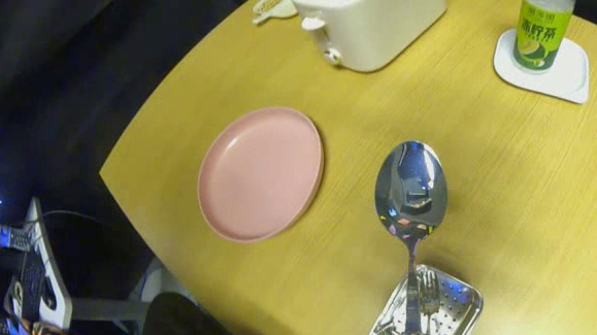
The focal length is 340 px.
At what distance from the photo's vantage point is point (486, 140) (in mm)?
370

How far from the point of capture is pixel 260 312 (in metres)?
0.402

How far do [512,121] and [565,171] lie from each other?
4.03 inches

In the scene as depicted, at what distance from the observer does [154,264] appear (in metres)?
1.536

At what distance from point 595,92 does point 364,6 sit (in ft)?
1.125

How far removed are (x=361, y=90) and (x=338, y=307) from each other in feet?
1.124

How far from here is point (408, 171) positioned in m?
0.170

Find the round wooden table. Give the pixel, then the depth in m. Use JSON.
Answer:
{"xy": [573, 256], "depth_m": 0.263}

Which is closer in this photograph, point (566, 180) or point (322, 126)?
point (566, 180)

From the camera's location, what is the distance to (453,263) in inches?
12.63

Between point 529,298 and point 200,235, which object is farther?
point 200,235

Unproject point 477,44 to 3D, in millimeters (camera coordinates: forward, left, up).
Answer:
(443, -252, 233)

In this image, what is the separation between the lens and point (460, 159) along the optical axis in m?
0.374

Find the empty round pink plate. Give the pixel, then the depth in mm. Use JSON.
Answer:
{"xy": [260, 172], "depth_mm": 486}

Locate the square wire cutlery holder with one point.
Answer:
(452, 319)

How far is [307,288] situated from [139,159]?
477 mm

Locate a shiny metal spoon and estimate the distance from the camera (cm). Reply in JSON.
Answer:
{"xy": [410, 194], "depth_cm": 16.6}

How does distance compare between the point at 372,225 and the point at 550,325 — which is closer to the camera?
the point at 550,325

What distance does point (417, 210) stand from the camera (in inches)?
6.45

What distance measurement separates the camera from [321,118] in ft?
1.606

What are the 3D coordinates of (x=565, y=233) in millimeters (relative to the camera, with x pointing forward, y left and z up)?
(279, -288, -75)
